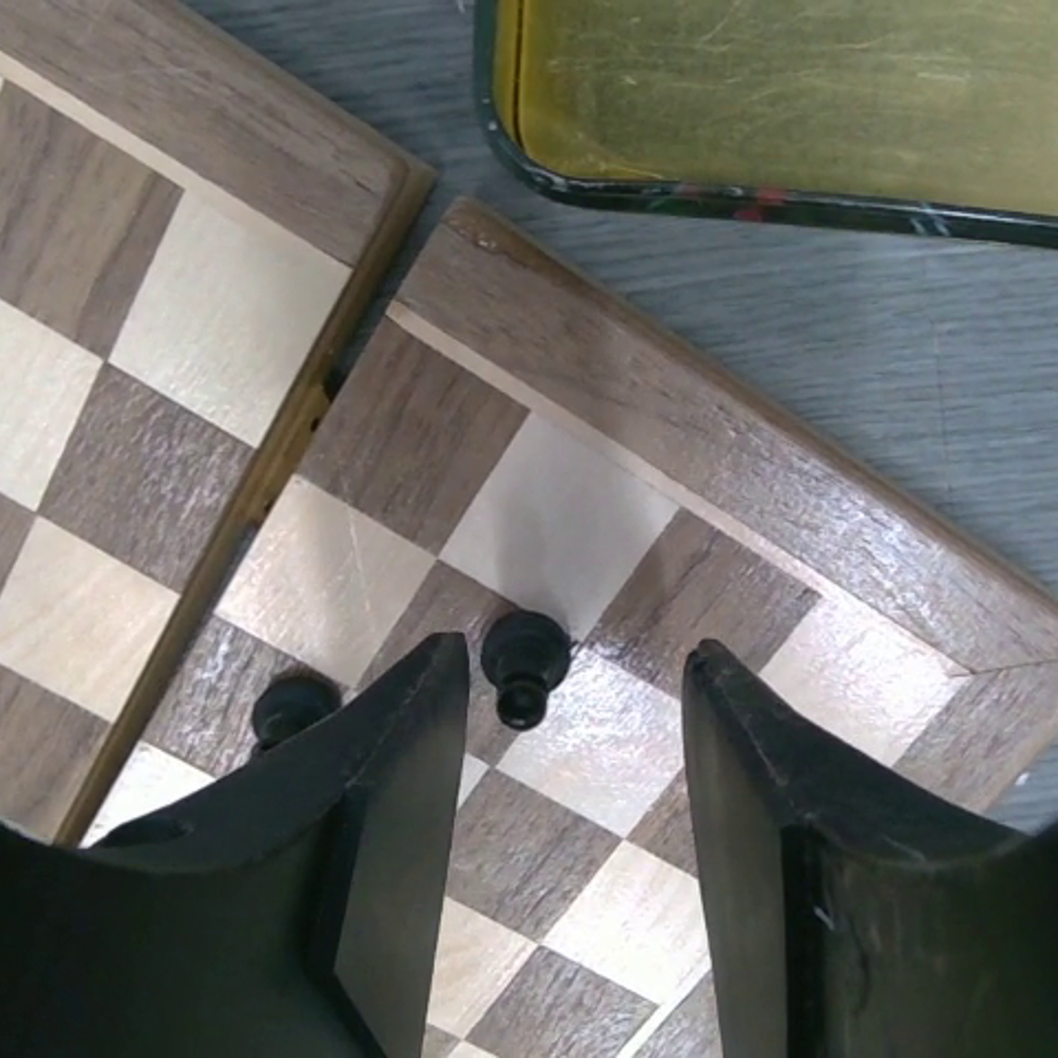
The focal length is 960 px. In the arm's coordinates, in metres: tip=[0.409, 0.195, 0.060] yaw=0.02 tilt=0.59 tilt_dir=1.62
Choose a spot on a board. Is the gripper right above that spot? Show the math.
Board: at (761, 472)
Going straight down, the gripper lands at: (572, 613)
Gap right in the picture ≈ 0.032 m
Gap up in the picture ≈ 0.025 m
Picture right, in the arm's axes = (cos(yaw), sin(yaw)) = (cos(0.02), sin(0.02)) = (1.000, 0.020)
Picture up, in the arm's axes = (-sin(yaw), cos(yaw)) = (-0.020, 1.000)
Move = gap right × picture right + gap up × picture up = 0.032 × (1.000, 0.020) + 0.025 × (-0.020, 1.000) = (0.032, 0.026) m
Goal = tip + move = (0.409, 0.195) + (0.032, 0.026) = (0.441, 0.221) m
Distance to move = √(0.032² + 0.026²) = 0.041 m
Lined up (within 0.02 m)? 0.041 ≥ 0.02, so no
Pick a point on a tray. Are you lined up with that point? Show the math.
Tray: at (986, 87)
Going straight down, the gripper lands at: (572, 613)
Gap right in the picture ≈ 0.070 m
Gap up in the picture ≈ 0.088 m
Picture right, in the arm's axes = (cos(yaw), sin(yaw)) = (cos(0.02), sin(0.02)) = (1.000, 0.020)
Picture up, in the arm's axes = (-sin(yaw), cos(yaw)) = (-0.020, 1.000)
Move = gap right × picture right + gap up × picture up = 0.070 × (1.000, 0.020) + 0.088 × (-0.020, 1.000) = (0.068, 0.089) m
Goal = tip + move = (0.409, 0.195) + (0.068, 0.089) = (0.477, 0.284) m
Distance to move = √(0.068² + 0.089²) = 0.112 m
Lined up (within 0.02 m)? 0.112 ≥ 0.02, so no
